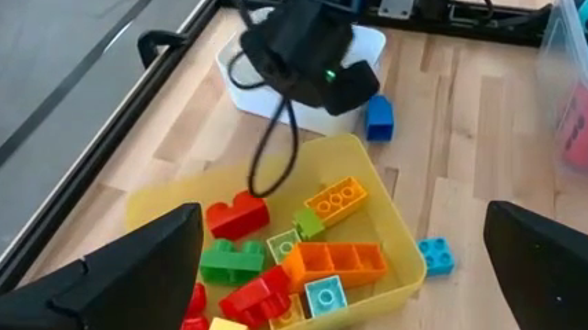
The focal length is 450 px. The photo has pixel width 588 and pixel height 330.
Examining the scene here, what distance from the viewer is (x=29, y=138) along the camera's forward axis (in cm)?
189.2

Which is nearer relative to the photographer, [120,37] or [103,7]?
[120,37]

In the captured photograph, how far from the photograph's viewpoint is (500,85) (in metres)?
0.616

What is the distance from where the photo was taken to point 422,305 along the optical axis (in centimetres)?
43.8

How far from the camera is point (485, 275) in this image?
452mm

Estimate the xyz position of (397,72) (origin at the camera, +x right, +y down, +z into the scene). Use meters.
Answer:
(0.153, -0.138, 0.651)

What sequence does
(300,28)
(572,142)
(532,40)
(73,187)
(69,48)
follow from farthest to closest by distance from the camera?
1. (69,48)
2. (532,40)
3. (73,187)
4. (572,142)
5. (300,28)

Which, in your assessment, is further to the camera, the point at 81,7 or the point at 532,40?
the point at 81,7

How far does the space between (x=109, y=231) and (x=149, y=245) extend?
0.478 meters

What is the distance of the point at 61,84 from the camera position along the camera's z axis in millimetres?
2083

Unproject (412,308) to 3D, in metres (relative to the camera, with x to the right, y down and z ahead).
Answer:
(0.116, 0.140, 0.437)

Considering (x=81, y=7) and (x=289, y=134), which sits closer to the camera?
(x=289, y=134)

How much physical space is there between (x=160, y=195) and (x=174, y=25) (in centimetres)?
203.8

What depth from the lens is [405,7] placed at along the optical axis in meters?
0.712

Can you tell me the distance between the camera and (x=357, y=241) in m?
0.485

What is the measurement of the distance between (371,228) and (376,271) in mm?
67

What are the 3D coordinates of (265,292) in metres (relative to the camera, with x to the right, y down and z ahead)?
(-0.025, 0.112, 0.401)

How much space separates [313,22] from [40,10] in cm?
270.4

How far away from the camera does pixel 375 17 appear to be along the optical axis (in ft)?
2.338

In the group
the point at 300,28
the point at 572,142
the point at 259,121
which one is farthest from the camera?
the point at 259,121

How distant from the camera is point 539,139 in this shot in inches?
21.79

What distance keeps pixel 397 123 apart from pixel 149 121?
340mm

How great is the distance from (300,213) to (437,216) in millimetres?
155
